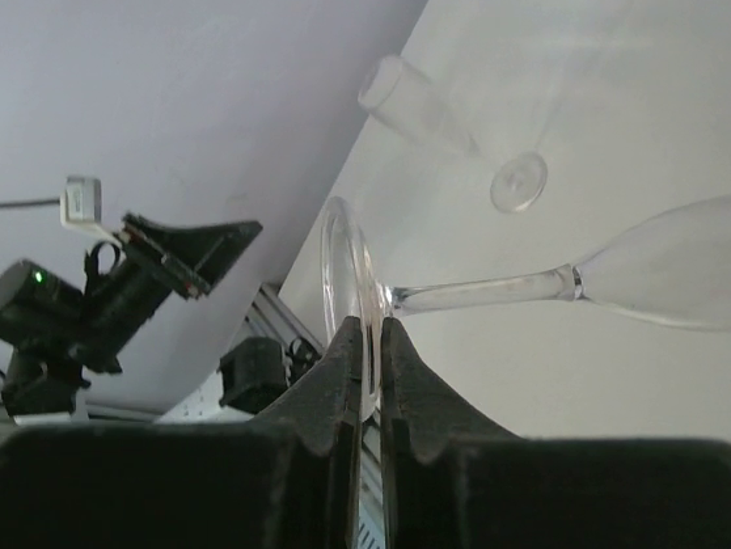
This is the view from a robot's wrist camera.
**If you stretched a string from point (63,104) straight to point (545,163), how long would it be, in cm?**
As the crow flies, point (63,104) to point (545,163) is 63.0 centimeters.

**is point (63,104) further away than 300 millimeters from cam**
yes

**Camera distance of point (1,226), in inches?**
Along the camera's viewing axis, point (1,226) is 27.9 inches out.

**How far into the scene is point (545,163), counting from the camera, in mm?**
The distance between the lens and point (545,163) is 540 millimeters.

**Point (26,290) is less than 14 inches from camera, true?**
no

